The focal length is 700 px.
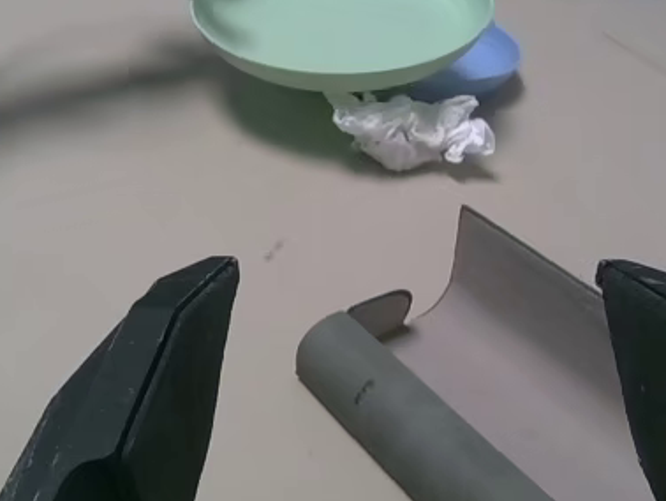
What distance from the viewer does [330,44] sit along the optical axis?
440mm

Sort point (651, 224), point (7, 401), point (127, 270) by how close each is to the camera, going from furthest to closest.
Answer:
point (651, 224) → point (127, 270) → point (7, 401)

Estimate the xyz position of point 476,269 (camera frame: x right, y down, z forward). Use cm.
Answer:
(5.8, 0.7, 28.1)

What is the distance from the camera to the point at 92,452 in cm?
7.6

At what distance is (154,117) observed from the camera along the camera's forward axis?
0.41m

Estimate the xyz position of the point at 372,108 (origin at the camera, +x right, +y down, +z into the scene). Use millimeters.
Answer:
(22, -78, 378)

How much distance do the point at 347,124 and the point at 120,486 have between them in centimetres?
31.2

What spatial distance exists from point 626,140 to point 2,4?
48.2 centimetres

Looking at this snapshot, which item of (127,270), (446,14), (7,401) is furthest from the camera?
(446,14)

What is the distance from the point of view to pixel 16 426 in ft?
0.76

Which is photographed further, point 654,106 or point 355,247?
point 654,106

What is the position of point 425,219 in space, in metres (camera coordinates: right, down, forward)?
(0.048, -0.016, 0.359)

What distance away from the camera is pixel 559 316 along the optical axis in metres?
0.26

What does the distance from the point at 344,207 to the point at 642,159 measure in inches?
8.49

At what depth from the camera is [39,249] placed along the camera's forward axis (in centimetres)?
30.4

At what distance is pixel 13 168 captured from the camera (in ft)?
1.16

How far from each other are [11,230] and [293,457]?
172 mm

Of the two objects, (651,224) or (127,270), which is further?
(651,224)

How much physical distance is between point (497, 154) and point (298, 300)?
0.629 feet

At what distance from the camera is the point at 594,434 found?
250 millimetres

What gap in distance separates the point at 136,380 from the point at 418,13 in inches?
16.52

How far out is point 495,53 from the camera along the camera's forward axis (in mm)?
520
